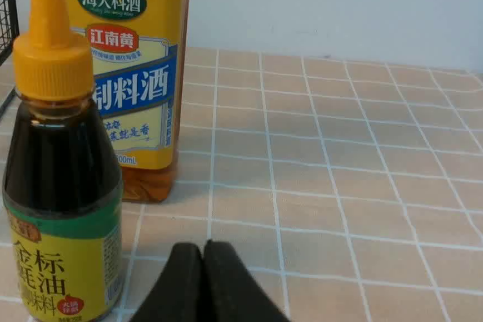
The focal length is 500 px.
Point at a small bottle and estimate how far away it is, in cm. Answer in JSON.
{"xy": [65, 191], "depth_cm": 22.0}
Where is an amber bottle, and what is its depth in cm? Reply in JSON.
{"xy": [131, 67], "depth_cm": 30.1}
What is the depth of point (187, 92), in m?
0.508
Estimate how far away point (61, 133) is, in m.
0.211
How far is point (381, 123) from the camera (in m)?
0.483
